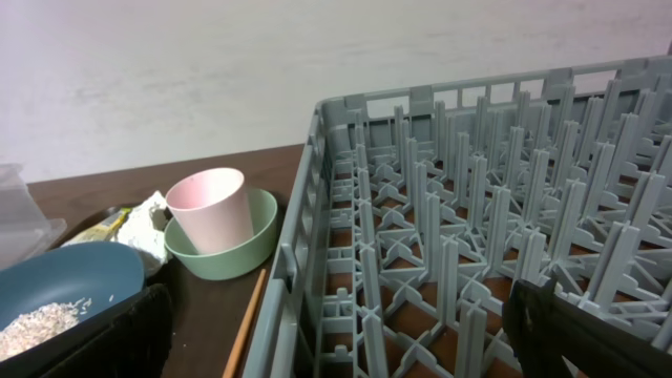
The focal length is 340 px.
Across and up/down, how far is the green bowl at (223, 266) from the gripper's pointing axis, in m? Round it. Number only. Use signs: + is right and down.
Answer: -0.10, 0.13
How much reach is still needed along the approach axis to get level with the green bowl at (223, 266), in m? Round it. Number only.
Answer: 0.19
